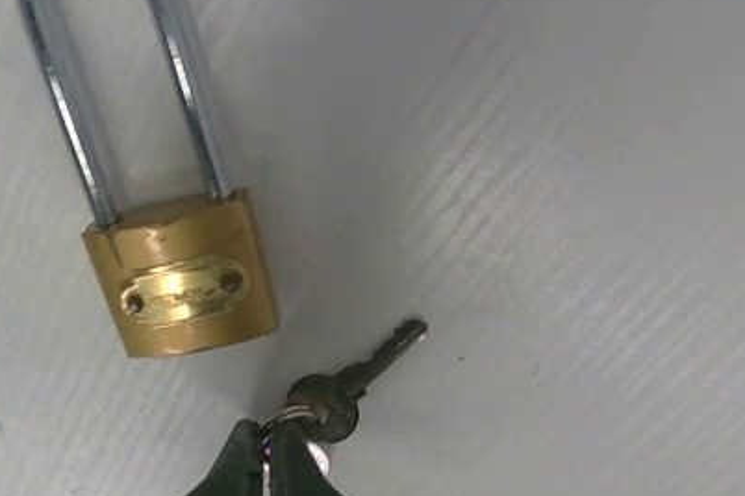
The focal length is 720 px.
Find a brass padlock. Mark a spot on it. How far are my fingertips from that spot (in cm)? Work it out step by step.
Where the fingertips would meet: pixel (268, 433), depth ≈ 14.9 cm
Brass padlock: pixel (180, 263), depth ≈ 12.4 cm
Forward = object depth - fingertip depth = 12.4 - 14.9 = -2.5 cm
Right of the fingertips ≈ -1.5 cm
Down from the fingertips ≈ -3.2 cm
Straight-line distance = √(forward² + right² + down²) = √((-2.5)² + (-1.5)² + (-3.2)²) = 4.3 cm
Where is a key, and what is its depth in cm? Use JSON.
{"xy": [332, 396], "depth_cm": 14.5}
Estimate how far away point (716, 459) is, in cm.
15.2
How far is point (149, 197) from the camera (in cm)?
13.0
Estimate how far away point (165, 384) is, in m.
0.151
